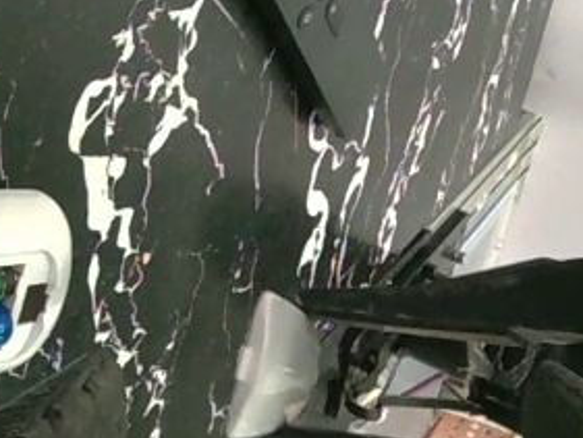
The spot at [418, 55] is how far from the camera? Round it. Close to 46 centimetres.
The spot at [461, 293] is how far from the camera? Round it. Close to 19 centimetres.
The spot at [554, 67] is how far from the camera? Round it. Close to 79 centimetres.
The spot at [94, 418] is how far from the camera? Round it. Close to 12 centimetres.
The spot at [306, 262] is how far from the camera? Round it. Close to 43 centimetres.
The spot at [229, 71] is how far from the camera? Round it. Close to 29 centimetres.
